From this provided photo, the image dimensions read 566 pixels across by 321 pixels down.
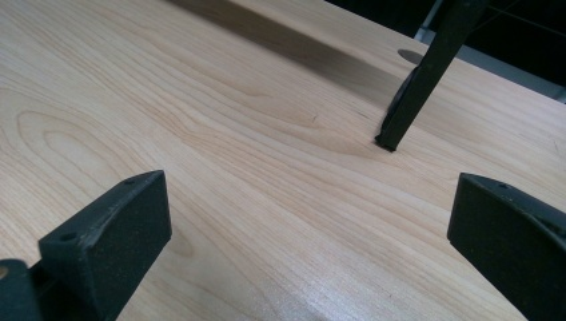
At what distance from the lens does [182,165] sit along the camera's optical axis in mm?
181

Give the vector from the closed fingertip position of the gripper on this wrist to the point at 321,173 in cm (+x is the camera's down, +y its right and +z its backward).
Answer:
(0.3, 1.8, -9.4)

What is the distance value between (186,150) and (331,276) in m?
0.118

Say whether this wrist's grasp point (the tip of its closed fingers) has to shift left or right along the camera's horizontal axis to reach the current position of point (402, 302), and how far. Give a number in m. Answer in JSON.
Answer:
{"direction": "right", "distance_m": 0.053}

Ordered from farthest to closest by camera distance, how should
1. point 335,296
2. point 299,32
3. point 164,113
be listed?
point 299,32 → point 164,113 → point 335,296

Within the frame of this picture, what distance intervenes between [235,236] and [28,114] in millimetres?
153

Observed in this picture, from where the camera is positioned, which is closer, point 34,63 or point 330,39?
point 34,63

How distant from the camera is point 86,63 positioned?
232 mm

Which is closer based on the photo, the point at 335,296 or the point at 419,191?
the point at 335,296

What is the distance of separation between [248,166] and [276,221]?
1.76 inches

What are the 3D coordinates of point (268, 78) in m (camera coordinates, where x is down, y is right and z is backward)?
(-0.081, -0.013, -0.286)

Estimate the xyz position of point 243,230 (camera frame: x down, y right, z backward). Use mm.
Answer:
(38, -21, -157)

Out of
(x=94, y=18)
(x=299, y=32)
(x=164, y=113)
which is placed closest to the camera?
(x=164, y=113)

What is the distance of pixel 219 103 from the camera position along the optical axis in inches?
9.32

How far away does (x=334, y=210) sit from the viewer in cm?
18.4

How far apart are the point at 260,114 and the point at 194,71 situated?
78 mm

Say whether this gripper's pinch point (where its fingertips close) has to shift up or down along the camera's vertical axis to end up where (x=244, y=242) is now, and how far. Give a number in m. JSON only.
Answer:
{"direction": "down", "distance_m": 0.037}

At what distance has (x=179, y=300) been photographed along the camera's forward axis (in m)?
0.125

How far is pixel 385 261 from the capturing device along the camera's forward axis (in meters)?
0.166

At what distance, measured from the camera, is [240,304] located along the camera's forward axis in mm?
130

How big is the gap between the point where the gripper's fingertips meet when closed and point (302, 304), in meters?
0.066

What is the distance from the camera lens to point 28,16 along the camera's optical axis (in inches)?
10.29

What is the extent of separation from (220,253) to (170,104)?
129 millimetres

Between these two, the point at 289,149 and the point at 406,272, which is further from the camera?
the point at 289,149

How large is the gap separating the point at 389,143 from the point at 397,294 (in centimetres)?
13.6

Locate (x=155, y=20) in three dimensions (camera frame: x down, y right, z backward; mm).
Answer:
(-154, -140, -318)

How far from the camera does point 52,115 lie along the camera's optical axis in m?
0.184
